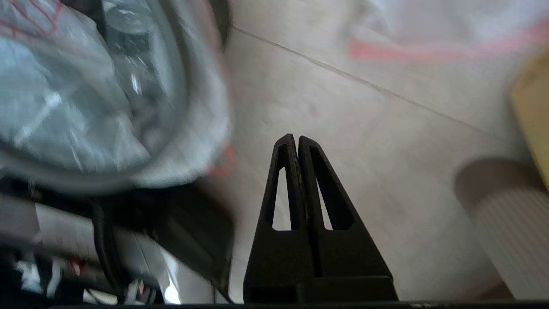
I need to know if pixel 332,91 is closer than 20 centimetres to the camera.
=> Nope
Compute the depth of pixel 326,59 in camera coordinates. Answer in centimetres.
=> 48.0
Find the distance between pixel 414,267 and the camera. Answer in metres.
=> 0.719
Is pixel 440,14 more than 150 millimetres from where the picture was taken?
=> Yep
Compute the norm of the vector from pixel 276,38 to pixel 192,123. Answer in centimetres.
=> 25.7
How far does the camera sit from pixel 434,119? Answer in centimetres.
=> 52.3
